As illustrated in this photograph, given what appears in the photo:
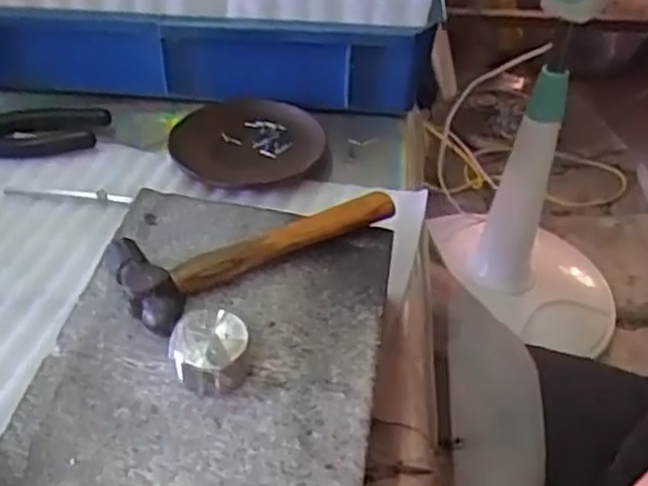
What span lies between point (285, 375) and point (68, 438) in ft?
0.319

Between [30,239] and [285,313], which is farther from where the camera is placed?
[30,239]

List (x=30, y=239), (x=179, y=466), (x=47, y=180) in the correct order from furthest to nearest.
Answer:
(x=47, y=180), (x=30, y=239), (x=179, y=466)

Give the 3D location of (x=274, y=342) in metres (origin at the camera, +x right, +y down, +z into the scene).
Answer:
(-0.024, 0.047, 0.342)

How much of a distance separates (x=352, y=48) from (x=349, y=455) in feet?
1.123

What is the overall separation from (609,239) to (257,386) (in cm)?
116.9

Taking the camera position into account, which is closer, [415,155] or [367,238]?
[367,238]

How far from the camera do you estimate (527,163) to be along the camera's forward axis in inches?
40.40

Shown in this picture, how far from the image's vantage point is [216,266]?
360mm

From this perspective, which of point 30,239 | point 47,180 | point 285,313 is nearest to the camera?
point 285,313

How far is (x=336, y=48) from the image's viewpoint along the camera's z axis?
0.552 metres

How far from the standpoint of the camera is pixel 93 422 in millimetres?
304

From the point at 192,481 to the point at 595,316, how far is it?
1000 mm

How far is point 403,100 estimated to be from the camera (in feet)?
1.987

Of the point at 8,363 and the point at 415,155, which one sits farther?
the point at 415,155

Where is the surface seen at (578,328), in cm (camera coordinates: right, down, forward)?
(39.9, 13.5, 115.7)

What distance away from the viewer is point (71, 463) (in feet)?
0.946

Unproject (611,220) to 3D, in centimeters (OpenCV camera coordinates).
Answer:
(54.2, -4.2, 139.6)

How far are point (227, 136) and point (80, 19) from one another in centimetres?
15.0

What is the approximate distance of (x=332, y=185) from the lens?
1.724 ft

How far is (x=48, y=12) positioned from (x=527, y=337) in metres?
0.861

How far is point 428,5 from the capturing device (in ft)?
1.777

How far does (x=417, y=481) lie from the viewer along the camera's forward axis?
14.12 inches
